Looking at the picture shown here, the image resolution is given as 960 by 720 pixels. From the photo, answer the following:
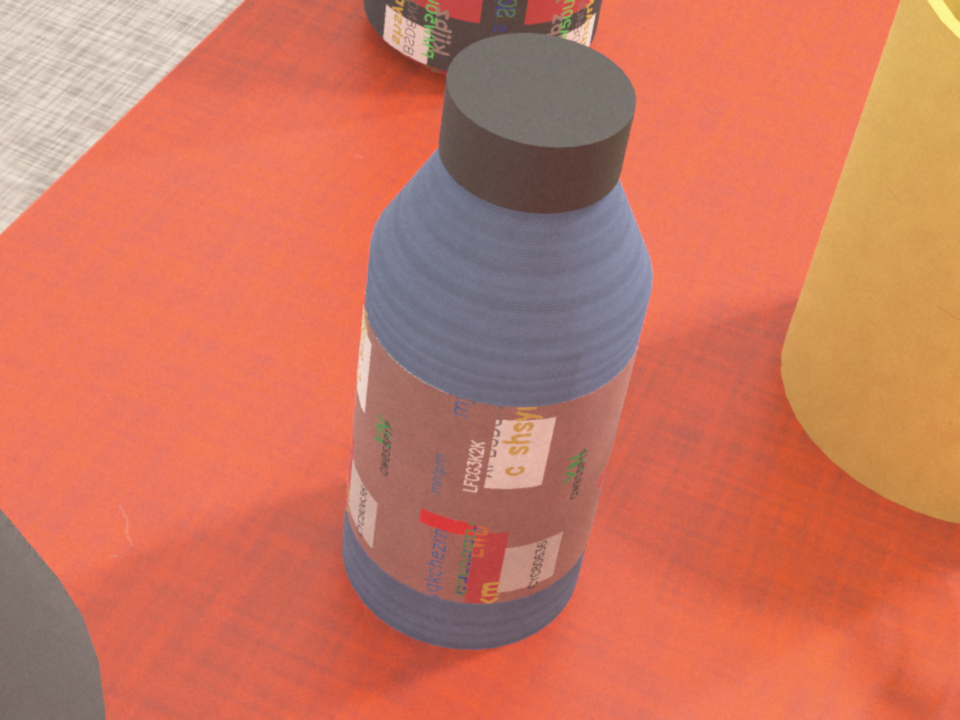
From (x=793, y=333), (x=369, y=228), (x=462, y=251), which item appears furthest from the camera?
(x=369, y=228)

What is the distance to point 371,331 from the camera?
0.941 ft

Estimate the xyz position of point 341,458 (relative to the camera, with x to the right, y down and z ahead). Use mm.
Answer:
(-29, 21, 356)

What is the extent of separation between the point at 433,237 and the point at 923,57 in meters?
0.108

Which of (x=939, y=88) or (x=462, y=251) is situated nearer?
(x=462, y=251)

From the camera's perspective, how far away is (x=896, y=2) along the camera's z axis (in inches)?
20.27

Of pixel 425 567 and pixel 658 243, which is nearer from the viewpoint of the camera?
pixel 425 567

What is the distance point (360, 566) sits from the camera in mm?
325

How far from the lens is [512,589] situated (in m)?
0.314

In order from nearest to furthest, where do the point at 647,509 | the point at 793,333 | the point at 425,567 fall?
the point at 425,567
the point at 647,509
the point at 793,333

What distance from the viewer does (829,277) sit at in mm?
359

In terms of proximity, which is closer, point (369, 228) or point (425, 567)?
point (425, 567)

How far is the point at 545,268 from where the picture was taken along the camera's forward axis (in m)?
0.265

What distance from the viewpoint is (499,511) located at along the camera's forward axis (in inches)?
11.65

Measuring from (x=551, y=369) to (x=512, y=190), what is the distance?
0.032m

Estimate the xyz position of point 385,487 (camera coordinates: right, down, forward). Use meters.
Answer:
(-0.017, 0.023, 0.303)

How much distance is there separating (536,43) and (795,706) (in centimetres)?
14.0

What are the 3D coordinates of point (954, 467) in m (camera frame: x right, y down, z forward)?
(0.100, 0.023, 0.353)

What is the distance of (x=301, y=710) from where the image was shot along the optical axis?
311 millimetres

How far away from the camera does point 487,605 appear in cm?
31.6

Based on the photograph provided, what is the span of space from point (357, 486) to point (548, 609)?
1.81 inches

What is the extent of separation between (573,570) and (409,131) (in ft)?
0.514

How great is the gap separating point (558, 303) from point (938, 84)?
95 millimetres
